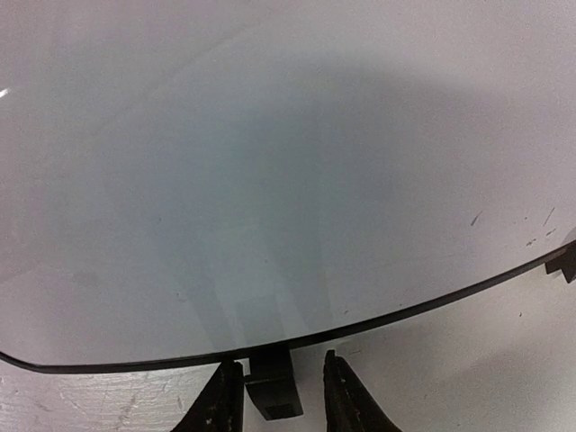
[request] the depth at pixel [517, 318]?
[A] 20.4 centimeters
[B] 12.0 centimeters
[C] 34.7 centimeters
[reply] B
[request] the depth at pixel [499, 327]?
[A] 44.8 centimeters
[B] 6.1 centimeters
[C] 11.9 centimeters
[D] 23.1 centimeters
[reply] C
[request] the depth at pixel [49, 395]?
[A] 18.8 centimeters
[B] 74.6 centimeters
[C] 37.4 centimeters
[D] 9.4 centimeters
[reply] D
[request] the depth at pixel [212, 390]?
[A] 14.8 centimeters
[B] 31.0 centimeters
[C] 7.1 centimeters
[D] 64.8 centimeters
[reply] C
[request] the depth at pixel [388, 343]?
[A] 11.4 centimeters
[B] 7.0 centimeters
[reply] A
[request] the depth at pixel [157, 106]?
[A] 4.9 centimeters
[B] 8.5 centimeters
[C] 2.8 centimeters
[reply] A
